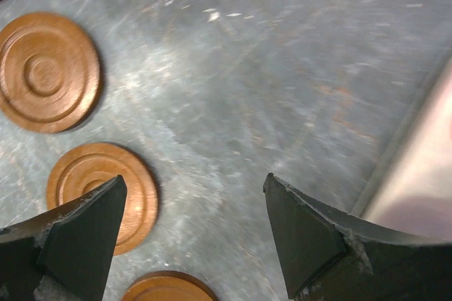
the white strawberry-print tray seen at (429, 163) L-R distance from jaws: 0.20 m to the right
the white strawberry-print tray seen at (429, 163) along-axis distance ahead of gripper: 0.06 m
